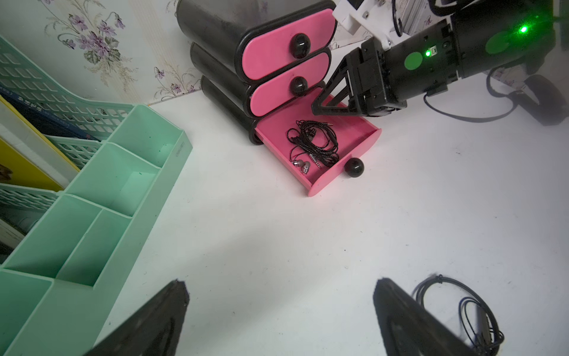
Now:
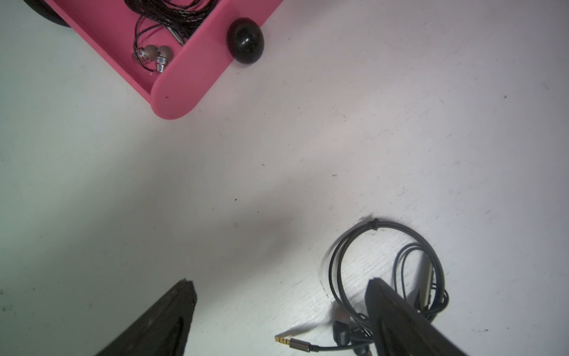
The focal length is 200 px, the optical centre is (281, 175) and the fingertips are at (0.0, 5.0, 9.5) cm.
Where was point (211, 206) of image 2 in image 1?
[328, 252]
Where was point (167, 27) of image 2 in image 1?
[309, 153]
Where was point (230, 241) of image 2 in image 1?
[342, 278]
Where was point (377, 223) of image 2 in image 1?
[442, 278]
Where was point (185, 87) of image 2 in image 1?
[321, 183]
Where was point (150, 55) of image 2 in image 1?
[300, 164]
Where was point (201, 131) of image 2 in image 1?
[321, 207]
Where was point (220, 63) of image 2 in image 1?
[336, 174]
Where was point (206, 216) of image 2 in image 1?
[325, 258]
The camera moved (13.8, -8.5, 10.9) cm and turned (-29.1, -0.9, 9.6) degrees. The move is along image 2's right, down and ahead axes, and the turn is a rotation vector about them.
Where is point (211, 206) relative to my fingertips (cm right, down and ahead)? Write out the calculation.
In image 1: (328, 252)
Lens distortion: small
With the camera's turn undone = (328, 252) rotated by (29.1, 0.9, -9.6) degrees = (332, 139)
Parallax in x = 332 - 211 = 121 px
Pixels from centre = 332 - 281 = 51 px
Depth = (focal length × move right - pixels from centre × move ahead) / parallax = (200 × 13.8 - 51 × 10.9) / 121 = (2760 - 555.9) / 121 = 2204.1 / 121 = 18.2 cm
Right of the camera = (x - centre x) × depth / focal length = (211 - 281) × 18.2 / 200 = -6.4 cm
Down from the camera = (y - centre y) × depth / focal length = (206 - 175) × 18.2 / 200 = 2.8 cm
From the fingertips = (right, down, depth) - fingertips = (-6.4, 2.8, 18.2) - (0.0, 5.0, 9.5) = (-6.4, -2.2, 8.7) cm
Would the fingertips close on that exact spot? no
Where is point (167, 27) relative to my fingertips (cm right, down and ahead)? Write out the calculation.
In image 1: (309, 153)
Lens distortion: small
With the camera's turn undone = (309, 153) rotated by (29.1, 0.9, -9.6) degrees = (304, 27)
Parallax in x = 304 - 167 = 137 px
Pixels from centre = 304 - 281 = 23 px
Depth = (focal length × move right - pixels from centre × move ahead) / parallax = (200 × 13.8 - 23 × 10.9) / 137 = (2760 - 250.7) / 137 = 2509.3 / 137 = 18.3 cm
Right of the camera ≈ -10.4 cm
Down from the camera ≈ -12.7 cm
From the fingertips = (right, down, depth) - fingertips = (-10.4, -12.7, 18.3) - (0.0, 5.0, 9.5) = (-10.4, -17.7, 8.8) cm
Would the fingertips close on that exact spot? no
